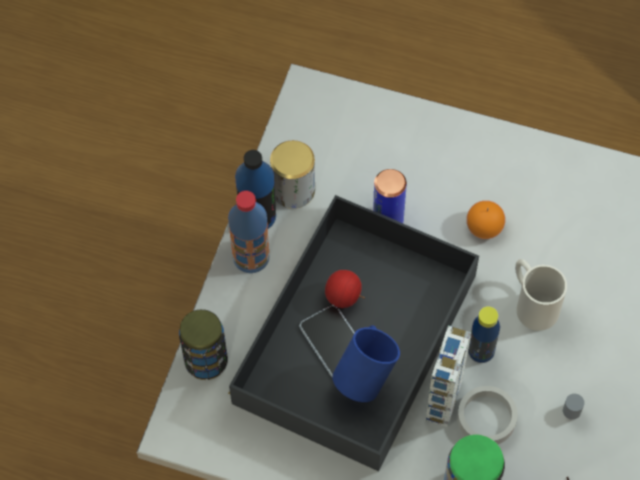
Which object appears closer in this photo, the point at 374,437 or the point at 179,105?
the point at 374,437

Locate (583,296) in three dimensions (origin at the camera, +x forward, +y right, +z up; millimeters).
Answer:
(2650, 435, -93)

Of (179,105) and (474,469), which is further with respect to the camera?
(179,105)

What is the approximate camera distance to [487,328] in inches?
98.22

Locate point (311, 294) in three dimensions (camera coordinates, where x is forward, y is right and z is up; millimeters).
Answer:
(2651, -14, -90)

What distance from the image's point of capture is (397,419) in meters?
2.471

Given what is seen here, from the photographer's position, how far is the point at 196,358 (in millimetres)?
2503

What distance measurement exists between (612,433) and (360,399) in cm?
40.4

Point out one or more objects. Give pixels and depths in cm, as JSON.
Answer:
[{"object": "bottle", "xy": [484, 335], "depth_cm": 250.7}, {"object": "can", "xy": [390, 194], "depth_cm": 258.9}]

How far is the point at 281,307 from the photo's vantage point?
2600mm

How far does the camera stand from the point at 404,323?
2.626 meters

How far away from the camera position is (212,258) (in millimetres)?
3405

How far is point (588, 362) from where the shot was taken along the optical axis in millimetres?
2594

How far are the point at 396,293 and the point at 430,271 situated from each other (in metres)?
0.070

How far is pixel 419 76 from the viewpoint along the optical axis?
11.865 feet

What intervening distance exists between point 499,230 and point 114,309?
101.1 centimetres

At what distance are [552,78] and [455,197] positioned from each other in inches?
38.00
